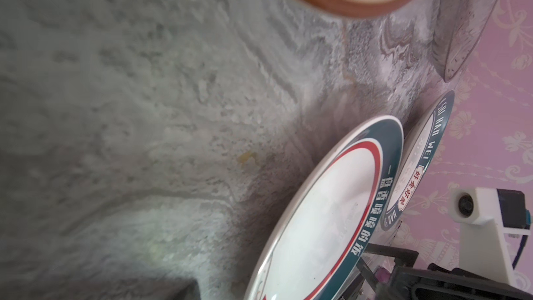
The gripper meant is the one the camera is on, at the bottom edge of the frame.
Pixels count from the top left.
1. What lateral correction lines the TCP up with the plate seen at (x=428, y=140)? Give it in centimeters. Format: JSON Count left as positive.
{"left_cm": -20.8}
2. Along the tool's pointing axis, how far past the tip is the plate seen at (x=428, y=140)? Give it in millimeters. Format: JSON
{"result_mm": 246}
